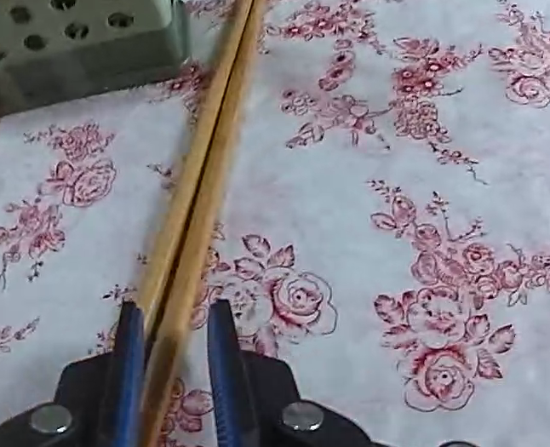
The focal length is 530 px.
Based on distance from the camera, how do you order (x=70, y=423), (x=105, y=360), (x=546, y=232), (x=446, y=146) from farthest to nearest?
(x=446, y=146) → (x=546, y=232) → (x=105, y=360) → (x=70, y=423)

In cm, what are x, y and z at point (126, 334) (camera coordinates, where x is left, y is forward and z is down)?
(3.0, 10.4, 2.3)

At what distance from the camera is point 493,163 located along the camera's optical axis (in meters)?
0.17

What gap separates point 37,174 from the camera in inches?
7.13

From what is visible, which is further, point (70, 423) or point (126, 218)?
point (126, 218)

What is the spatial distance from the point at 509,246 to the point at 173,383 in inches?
4.16

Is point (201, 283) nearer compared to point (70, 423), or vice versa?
point (70, 423)

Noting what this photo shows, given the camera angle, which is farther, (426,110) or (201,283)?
(426,110)

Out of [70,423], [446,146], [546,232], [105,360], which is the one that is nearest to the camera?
[70,423]

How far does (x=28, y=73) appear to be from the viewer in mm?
190

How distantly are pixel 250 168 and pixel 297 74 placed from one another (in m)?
0.05

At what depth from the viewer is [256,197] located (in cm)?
16.7

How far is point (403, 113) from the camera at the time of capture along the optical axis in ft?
0.60

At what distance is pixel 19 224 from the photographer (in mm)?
168

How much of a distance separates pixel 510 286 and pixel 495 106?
0.239 ft

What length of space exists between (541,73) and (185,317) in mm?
166

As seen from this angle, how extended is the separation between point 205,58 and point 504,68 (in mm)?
124

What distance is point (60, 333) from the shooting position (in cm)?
14.5

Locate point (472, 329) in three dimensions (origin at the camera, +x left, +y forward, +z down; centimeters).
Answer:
(-5.6, 13.6, 2.9)

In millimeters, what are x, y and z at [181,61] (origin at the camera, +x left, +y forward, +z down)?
(37, 204, -66)

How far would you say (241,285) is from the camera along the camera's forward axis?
0.492 ft

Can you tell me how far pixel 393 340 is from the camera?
0.14 m

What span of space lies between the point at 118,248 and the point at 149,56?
8.3 centimetres
